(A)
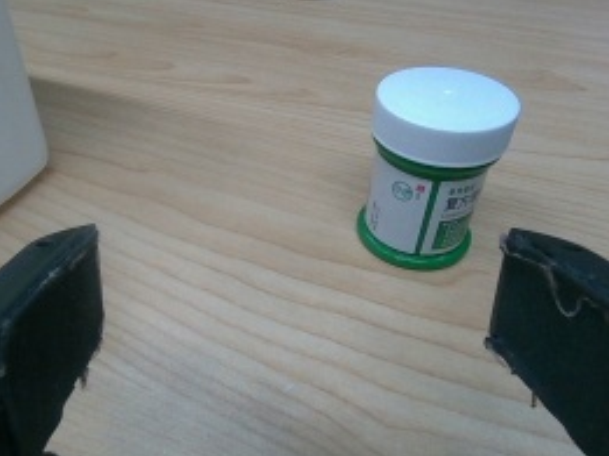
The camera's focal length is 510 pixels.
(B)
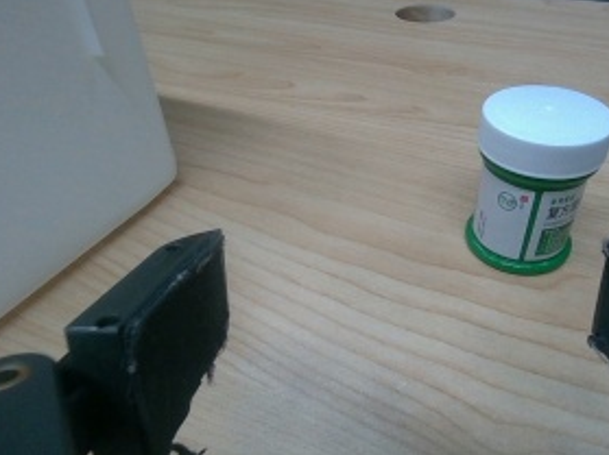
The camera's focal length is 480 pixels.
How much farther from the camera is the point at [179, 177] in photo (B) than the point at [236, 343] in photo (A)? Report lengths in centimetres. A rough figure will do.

8 centimeters

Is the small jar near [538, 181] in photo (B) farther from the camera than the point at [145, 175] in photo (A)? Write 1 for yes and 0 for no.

0

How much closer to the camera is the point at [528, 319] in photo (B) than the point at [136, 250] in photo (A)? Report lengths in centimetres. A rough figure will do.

3 centimeters

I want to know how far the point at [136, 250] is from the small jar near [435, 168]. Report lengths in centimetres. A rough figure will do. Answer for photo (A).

10 centimeters

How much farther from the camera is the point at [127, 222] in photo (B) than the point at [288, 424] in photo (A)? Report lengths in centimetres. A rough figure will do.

8 centimeters

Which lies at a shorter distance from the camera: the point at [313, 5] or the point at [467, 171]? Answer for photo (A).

the point at [467, 171]

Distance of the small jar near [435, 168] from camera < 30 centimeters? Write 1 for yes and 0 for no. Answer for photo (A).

1

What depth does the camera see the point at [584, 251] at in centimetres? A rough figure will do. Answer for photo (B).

17 centimeters

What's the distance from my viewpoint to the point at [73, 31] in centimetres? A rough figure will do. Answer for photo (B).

16 centimeters

